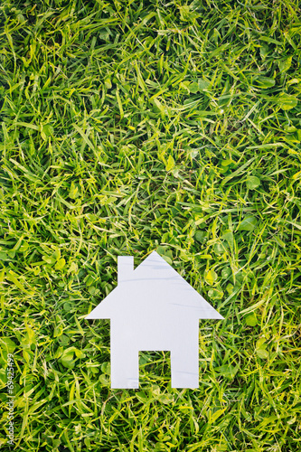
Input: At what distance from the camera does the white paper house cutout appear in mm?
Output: 341 mm
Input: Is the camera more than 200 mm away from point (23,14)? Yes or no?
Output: Yes
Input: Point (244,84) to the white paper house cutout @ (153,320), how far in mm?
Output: 214 mm
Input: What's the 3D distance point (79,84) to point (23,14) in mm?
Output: 78 mm
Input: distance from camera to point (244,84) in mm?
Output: 353 mm
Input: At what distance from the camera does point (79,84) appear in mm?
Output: 349 mm
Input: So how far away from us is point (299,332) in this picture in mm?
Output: 352 mm
